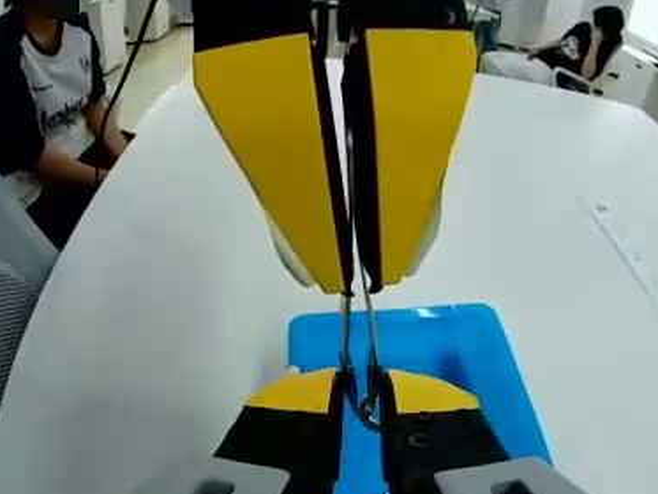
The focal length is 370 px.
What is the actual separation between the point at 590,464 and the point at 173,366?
0.286 metres

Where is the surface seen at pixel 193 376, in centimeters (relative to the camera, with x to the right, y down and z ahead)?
(-9.0, 8.6, 22.4)

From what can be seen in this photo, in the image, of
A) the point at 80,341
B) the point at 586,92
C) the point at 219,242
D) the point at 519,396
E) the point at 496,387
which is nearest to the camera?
the point at 519,396

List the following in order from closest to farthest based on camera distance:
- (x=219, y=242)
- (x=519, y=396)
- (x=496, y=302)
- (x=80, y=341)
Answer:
1. (x=519, y=396)
2. (x=80, y=341)
3. (x=496, y=302)
4. (x=219, y=242)

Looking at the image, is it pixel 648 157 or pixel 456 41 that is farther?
pixel 648 157

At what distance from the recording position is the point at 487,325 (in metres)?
0.207

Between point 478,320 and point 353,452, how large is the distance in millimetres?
109

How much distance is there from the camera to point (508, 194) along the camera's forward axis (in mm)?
384

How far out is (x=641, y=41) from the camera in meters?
2.817

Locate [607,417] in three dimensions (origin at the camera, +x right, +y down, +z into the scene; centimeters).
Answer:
(19.7, 13.4, 19.6)

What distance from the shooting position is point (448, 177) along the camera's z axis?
0.402 metres

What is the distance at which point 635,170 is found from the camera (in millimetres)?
460

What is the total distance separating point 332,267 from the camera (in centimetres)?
6.8

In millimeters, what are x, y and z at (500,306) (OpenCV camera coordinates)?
(136, 50, 275)

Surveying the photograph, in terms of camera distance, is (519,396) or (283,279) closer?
(519,396)

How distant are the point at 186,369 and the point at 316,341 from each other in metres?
0.096

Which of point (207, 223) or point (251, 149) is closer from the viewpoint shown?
point (251, 149)

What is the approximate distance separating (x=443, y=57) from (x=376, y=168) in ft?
0.077

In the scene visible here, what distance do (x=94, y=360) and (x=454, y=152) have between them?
0.444 meters

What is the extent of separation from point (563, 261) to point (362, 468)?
266mm

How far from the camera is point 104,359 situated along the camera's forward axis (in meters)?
0.222

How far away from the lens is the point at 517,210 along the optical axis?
36.5 centimetres

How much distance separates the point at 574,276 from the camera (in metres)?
0.298
